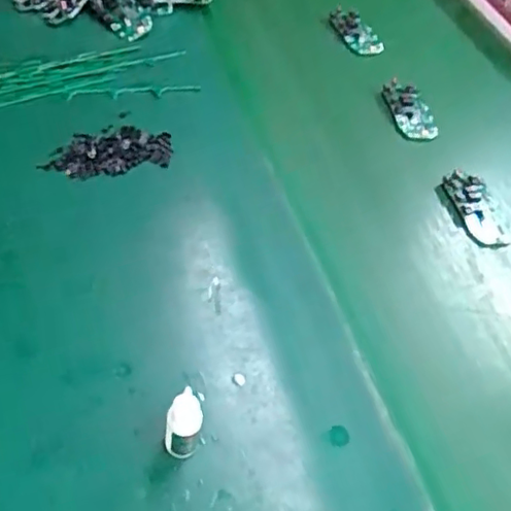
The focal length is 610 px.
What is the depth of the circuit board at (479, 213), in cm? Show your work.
Edges: (455, 170), (495, 248)
True size ≈ 8.7 cm
Size in the image = √((495 - 455)² + (248 - 170)²) = 88 px
Depth = focal length × true size / size in the image = 610 × 8.7 / 88 = 60.3 cm
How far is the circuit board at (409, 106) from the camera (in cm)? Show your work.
Edges: (393, 78), (424, 141)
True size ≈ 8.2 cm
Size in the image = √((424 - 393)² + (141 - 78)²) = 70 px
Depth = focal length × true size / size in the image = 610 × 8.2 / 70 = 71.5 cm
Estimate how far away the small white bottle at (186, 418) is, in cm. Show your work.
Edges: (191, 387), (172, 457)
True size ≈ 4.6 cm
Size in the image = √((191 - 172)² + (457 - 387)²) = 73 px
Depth = focal length × true size / size in the image = 610 × 4.6 / 73 = 38.4 cm
